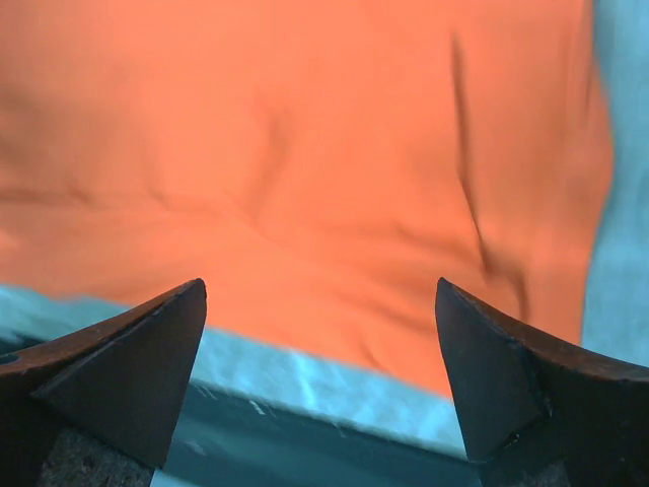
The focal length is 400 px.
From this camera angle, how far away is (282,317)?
326mm

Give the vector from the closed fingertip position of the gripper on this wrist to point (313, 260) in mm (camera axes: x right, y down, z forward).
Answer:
(-9, -4, 154)

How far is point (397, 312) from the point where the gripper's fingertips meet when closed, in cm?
15.3

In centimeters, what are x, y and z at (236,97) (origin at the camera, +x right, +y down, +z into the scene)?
(-7.1, -10.7, 29.5)

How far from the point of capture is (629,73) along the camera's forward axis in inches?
8.25

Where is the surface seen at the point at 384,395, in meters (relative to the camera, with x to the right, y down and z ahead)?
(0.040, 0.119, 0.309)

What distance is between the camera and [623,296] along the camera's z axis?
234 millimetres

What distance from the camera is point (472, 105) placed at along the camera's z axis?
240 mm

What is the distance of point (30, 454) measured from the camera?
0.218ft

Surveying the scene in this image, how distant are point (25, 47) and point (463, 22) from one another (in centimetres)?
38.3

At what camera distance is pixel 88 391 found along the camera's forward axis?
0.260 feet

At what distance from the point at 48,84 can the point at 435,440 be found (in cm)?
45.4

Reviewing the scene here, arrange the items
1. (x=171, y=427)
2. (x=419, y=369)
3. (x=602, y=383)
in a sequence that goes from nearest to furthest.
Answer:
1. (x=602, y=383)
2. (x=171, y=427)
3. (x=419, y=369)

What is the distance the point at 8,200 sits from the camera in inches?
16.47

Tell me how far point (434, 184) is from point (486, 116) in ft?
0.166

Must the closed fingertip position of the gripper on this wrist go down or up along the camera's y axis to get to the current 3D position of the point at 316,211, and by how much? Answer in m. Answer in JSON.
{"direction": "up", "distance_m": 0.041}

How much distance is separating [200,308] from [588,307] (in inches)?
8.98

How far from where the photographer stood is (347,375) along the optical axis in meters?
0.317

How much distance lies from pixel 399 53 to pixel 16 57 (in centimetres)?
36.0

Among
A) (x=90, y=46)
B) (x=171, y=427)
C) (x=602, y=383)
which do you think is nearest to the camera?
(x=602, y=383)

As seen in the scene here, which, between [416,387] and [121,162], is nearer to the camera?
[416,387]

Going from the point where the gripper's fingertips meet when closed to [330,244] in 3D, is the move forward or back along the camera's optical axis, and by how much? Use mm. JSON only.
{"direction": "forward", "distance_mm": 146}

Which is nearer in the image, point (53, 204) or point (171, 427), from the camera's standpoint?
point (171, 427)

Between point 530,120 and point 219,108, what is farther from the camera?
point 219,108

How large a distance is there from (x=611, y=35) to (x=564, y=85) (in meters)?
0.031

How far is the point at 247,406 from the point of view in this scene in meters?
0.362

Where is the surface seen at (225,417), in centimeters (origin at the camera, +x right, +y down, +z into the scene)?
(-10.1, 16.6, 37.4)
